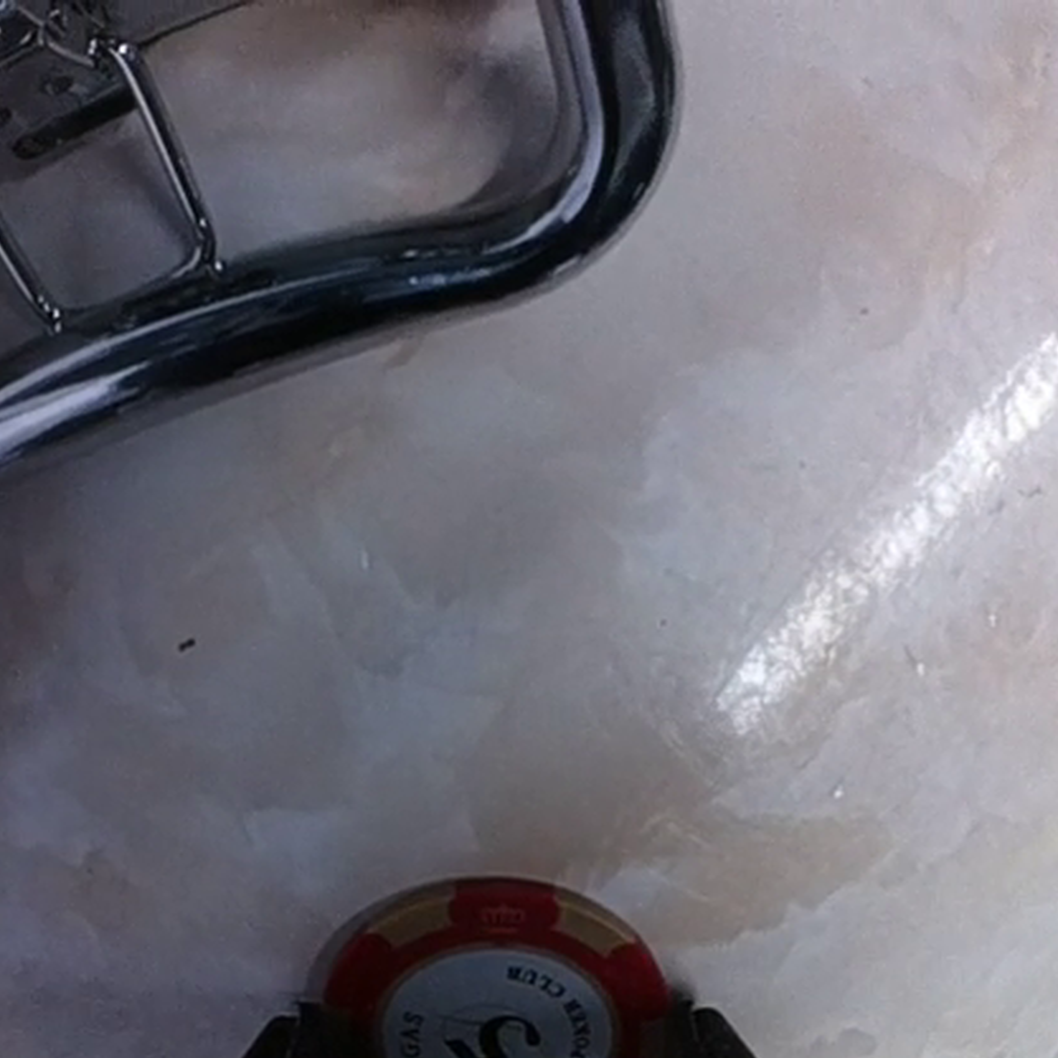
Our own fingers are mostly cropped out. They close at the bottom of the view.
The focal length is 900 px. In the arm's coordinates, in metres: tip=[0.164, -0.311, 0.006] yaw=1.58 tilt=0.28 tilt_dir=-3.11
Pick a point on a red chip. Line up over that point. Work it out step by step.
Red chip: at (493, 1003)
Going straight down, the gripper lands at: (493, 1054)
Offset right in the picture ≈ 0.000 m
Offset up in the picture ≈ 0.008 m
Picture right, in the arm's axes = (cos(yaw), sin(yaw)) = (cos(1.58), sin(1.58)) = (-0.009, 1.000)
Picture up, in the arm's axes = (-sin(yaw), cos(yaw)) = (-1.000, -0.009)
Move = offset right × picture right + offset up × picture up = 0.000 × (-0.009, 1.000) + 0.008 × (-1.000, -0.009) = (-0.008, 0.000) m
New position = tip + move = (0.164, -0.311) + (-0.008, 0.000) = (0.156, -0.311) m
Distance to move = √((-0.008)² + 0.000²) = 0.008 m
Lined up to begin with (within 0.02 m)? 0.008 < 0.02, so yes
